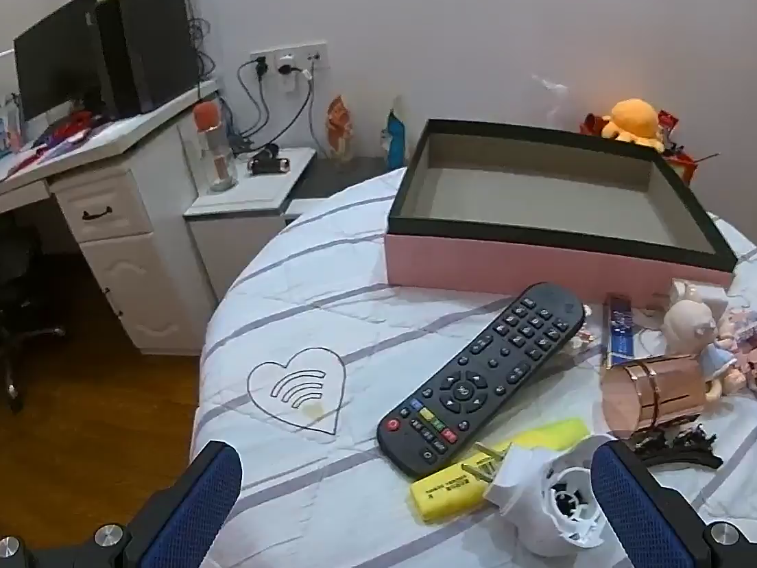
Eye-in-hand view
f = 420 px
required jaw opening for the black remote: 4.0 cm
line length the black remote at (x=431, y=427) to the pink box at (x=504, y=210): 25.7 cm
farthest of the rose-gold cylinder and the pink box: The pink box
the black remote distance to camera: 22.6 cm
